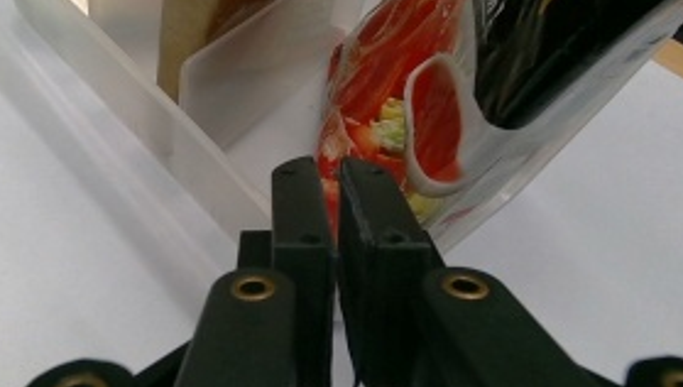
- What distance separates the divider at x=280, y=55 from the camera (cm)? Tell me briefly.
- The camera is 21.4 cm from the divider at x=280, y=55.
- Say which is more distant from the camera: point x=231, y=123 or point x=620, y=104. Tell me briefly.
- That's point x=620, y=104.
- distance from point x=287, y=302 to the divider at x=280, y=55 (cm)? Tell me briefly.
- That's roughly 16.4 cm.
- Is point x=255, y=101 nearer the camera than point x=64, y=317 is? Yes or no?
- No.
- How much extra depth does point x=89, y=317 have over point x=571, y=82 (cm)? Tell me briefly.
- It's 7.2 cm deeper.
